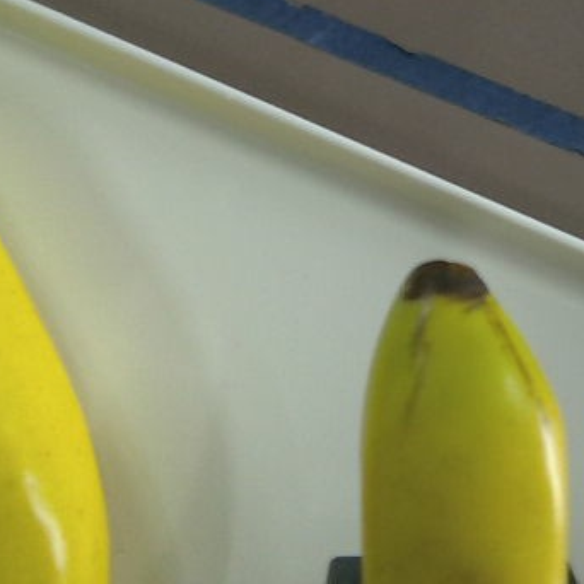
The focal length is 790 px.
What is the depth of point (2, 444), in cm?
17.6
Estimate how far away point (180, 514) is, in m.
0.203
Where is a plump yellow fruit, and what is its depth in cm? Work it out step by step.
Location: (465, 490)
Endpoints: (364, 422), (562, 422)
Size in the image = 562 − 364 = 198 px
Actual size ≈ 3.0 cm
Distance from the camera = focal length × actual size / size in the image = 790 × 3.0 / 198 = 12.0 cm
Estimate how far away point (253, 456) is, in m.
0.204
